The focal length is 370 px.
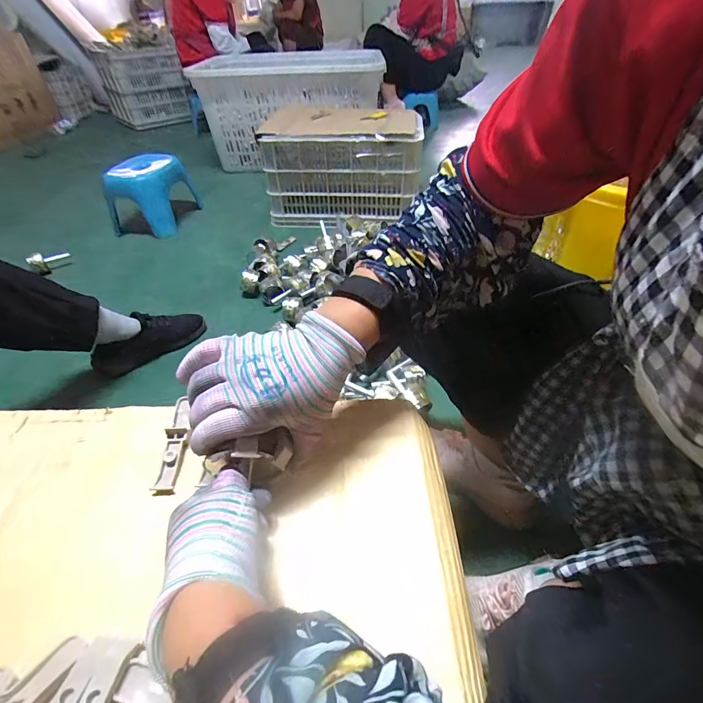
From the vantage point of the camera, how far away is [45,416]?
386 mm

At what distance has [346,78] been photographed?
1.668 meters

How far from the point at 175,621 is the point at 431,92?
2652 millimetres

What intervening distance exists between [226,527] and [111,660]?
0.407 feet

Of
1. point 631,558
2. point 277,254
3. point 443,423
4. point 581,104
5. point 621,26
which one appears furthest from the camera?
point 277,254

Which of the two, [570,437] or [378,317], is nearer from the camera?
[378,317]

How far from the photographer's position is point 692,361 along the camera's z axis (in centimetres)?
14.7

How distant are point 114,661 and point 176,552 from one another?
0.333ft

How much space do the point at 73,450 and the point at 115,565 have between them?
13.3 cm

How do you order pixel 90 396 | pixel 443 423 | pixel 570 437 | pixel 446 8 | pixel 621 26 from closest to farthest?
pixel 621 26 → pixel 570 437 → pixel 443 423 → pixel 90 396 → pixel 446 8

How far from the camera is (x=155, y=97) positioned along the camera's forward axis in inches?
87.98

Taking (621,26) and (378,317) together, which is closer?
(621,26)

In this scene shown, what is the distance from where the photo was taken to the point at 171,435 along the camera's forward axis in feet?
1.165

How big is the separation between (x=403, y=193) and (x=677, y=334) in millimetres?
1177

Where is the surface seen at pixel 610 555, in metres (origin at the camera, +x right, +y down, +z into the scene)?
(0.207, 0.164, 0.299)

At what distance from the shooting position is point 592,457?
34.6 cm

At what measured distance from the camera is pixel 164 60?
2.147 m

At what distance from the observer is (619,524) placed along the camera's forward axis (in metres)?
0.347

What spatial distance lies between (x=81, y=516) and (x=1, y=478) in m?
0.100

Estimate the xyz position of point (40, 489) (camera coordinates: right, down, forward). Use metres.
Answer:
(-0.281, 0.125, 0.336)

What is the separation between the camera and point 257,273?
39.53 inches

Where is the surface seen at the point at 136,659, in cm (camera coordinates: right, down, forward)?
(-13.9, 19.9, 24.1)

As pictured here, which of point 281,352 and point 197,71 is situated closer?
point 281,352
